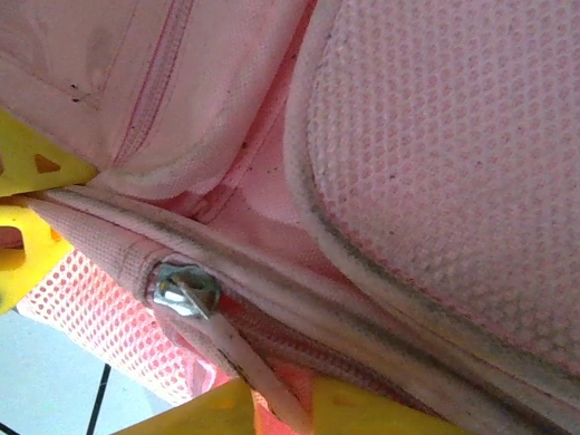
distance camera to the main slider at (183, 290): 8.7 centimetres
the main slider at (183, 290)–point (15, 231) distance: 5.5 centimetres
point (15, 231) compared to point (126, 394), nearer: Point (15, 231)
measured distance point (134, 235) to point (146, 27): 5.7 centimetres
point (382, 373) / point (382, 247) distance: 2.4 centimetres
true distance point (3, 349) to point (126, 394): 8.4 centimetres
viewer distance to point (134, 235): 9.7 centimetres
